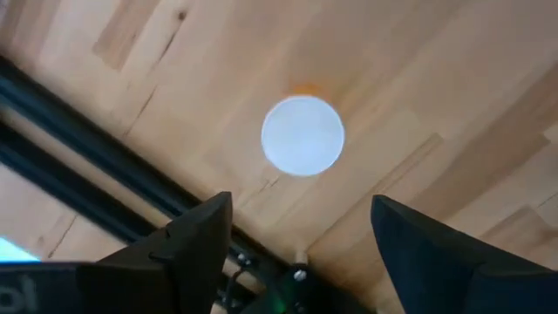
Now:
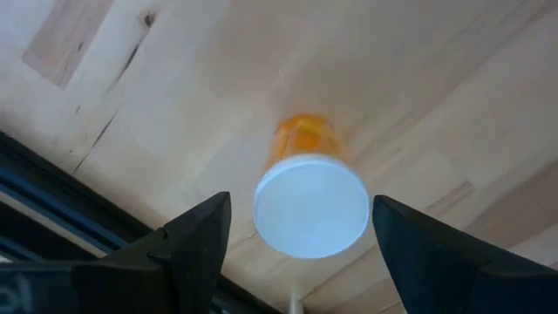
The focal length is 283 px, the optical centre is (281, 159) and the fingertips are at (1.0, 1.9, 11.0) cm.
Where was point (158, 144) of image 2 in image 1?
[187, 113]
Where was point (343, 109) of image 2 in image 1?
[330, 77]
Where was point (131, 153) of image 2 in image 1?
[166, 121]
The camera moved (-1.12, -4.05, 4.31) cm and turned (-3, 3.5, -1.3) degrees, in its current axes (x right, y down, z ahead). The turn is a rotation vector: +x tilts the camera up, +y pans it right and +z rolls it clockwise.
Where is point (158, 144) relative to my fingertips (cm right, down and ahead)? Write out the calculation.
In image 1: (187, 113)
Lens distortion: small
With the camera's turn undone = (187, 113) rotated by (3, -3.5, 1.3) degrees = (168, 94)
Disparity in y = 94 - 144 = -50 px
Pixels from centre = 94 - 159 = -65 px
Depth = (focal length * move down - pixels from centre * move ahead) / disparity = (283 * (-4.05) - (-65) * 4.31) / (-50) = (-1146.15 - (-280.15)) / (-50) = -866 / (-50) = 17.3 cm
Right of the camera = (x - centre x) * depth / focal length = (158 - 281) * 17.3 / 283 = -7.5 cm
Down from the camera = (y - centre y) * depth / focal length = (144 - 159) * 17.3 / 283 = -0.9 cm
From the fingertips = (right, down, depth) - fingertips = (-7.5, -0.9, 17.3) - (1.0, 1.9, 11.0) = (-8.5, -2.8, 6.3) cm
Would the fingertips close on that exact spot? no
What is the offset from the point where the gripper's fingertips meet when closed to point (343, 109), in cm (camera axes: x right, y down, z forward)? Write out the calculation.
In image 1: (330, 77)
Lens distortion: small
With the camera's turn undone = (330, 77) rotated by (3, -3.5, 1.3) degrees = (315, 62)
Disparity in y = 62 - 109 = -47 px
Pixels from centre = 62 - 159 = -97 px
Depth = (focal length * move down - pixels from centre * move ahead) / disparity = (283 * (-4.05) - (-97) * 4.31) / (-47) = (-1146.15 - (-418.07)) / (-47) = -728.08 / (-47) = 15.5 cm
Right of the camera = (x - centre x) * depth / focal length = (343 - 281) * 15.5 / 283 = 3.4 cm
Down from the camera = (y - centre y) * depth / focal length = (109 - 159) * 15.5 / 283 = -2.7 cm
From the fingertips = (right, down, depth) - fingertips = (3.4, -2.7, 15.5) - (1.0, 1.9, 11.0) = (2.4, -4.6, 4.5) cm
Would the fingertips close on that exact spot? no
